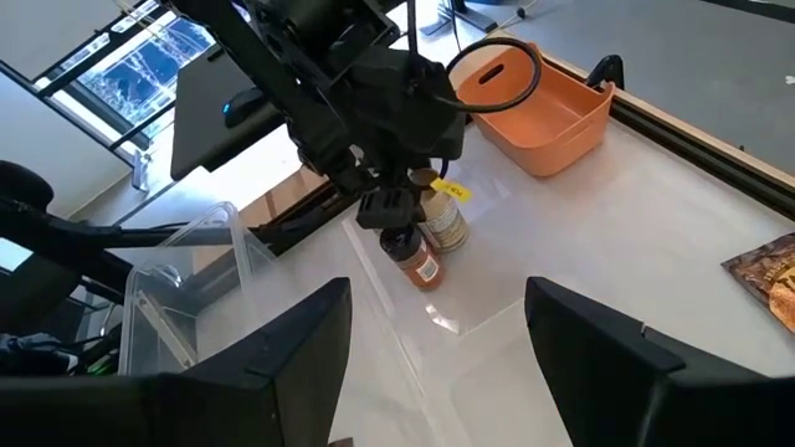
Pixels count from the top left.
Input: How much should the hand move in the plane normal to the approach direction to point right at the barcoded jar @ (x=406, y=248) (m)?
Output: 0.009 to the left, 0.135 down
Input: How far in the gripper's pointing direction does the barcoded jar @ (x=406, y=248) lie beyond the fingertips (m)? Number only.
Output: 0.330
